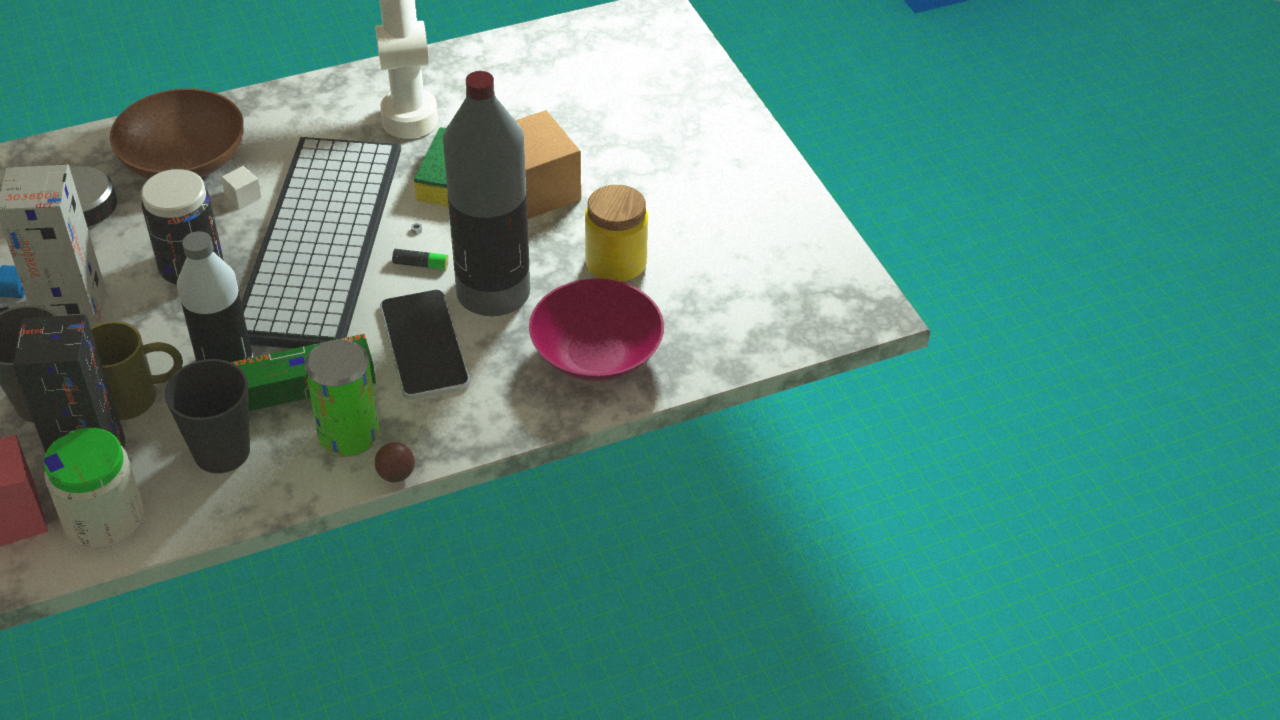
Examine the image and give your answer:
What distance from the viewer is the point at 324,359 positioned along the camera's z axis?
5.821ft

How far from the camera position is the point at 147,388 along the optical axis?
186.9 centimetres

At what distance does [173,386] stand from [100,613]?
42.77 inches

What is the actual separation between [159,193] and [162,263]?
0.303 feet

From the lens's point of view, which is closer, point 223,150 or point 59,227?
point 59,227

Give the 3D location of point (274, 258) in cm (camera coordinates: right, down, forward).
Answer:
(-43.4, -12.1, 202.7)

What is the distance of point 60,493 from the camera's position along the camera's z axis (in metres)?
1.694

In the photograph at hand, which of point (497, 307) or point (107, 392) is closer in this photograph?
point (107, 392)

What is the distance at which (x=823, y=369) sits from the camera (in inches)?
77.13

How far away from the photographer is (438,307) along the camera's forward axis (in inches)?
78.29

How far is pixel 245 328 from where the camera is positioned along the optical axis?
1.887 meters

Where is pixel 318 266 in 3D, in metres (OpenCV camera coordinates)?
(-0.381, -0.111, 2.023)

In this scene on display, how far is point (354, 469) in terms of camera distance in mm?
1832

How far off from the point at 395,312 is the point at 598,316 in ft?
0.774

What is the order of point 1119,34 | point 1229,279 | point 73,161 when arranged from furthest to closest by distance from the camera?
point 1119,34
point 1229,279
point 73,161

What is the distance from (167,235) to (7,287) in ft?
0.672

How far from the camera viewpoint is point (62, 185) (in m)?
1.846
